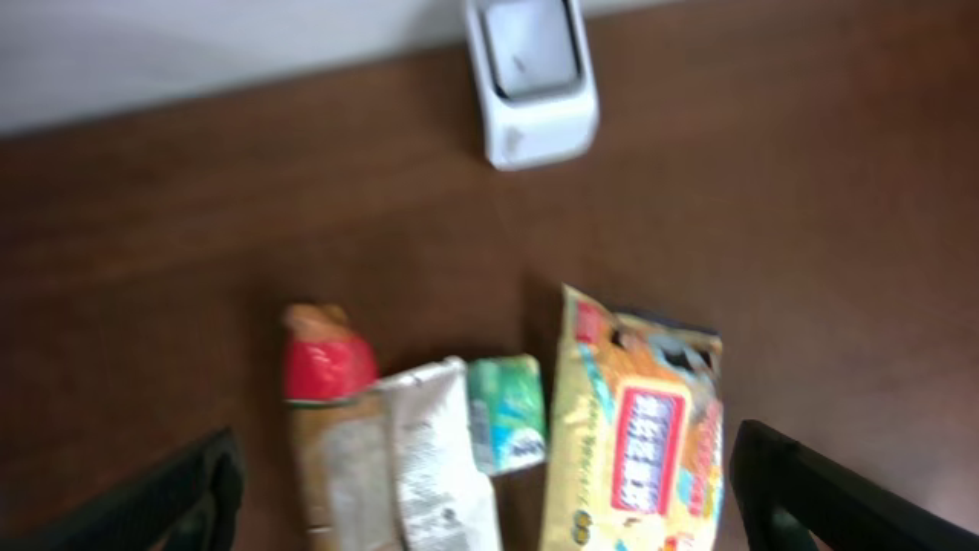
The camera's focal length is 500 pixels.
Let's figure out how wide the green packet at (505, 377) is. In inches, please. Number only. 2.1
